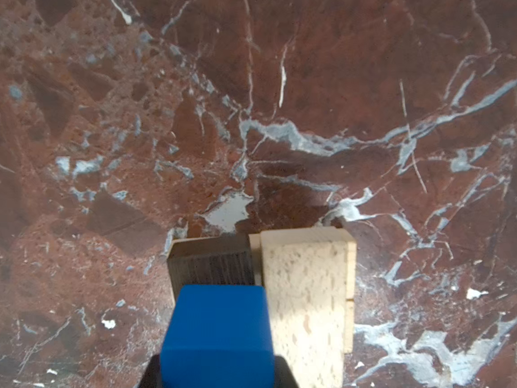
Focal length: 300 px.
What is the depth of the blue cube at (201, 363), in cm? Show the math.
True span ~ 3.0 cm
Edge pixels: (160, 363), (273, 365)
Apparent span = sqrt((273 - 160)**2 + (365 - 363)**2) = 113 px
Distance = focal length * true span / apparent span = 300 * 3.0 / 113 = 8.0 cm
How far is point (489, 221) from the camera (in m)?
0.131
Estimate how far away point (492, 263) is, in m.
0.136
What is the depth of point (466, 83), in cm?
11.6
